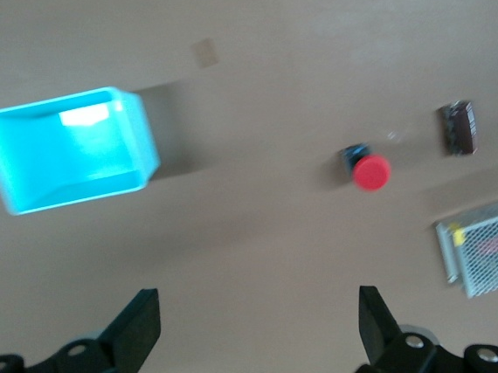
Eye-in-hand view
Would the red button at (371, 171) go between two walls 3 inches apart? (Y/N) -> Y
